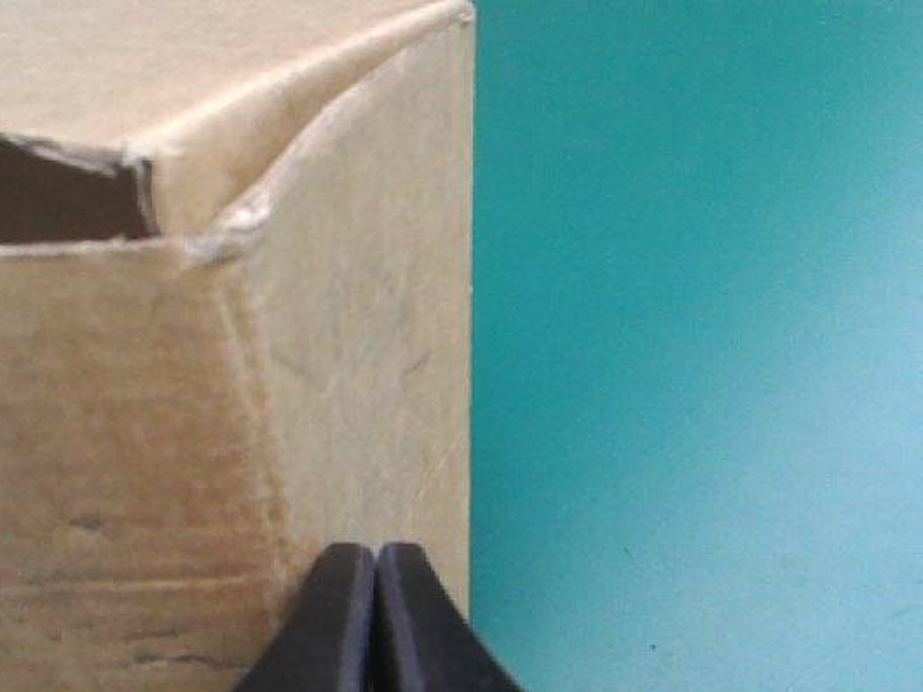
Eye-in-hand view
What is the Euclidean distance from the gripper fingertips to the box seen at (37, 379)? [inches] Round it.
2 in.
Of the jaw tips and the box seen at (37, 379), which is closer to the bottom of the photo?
The jaw tips.
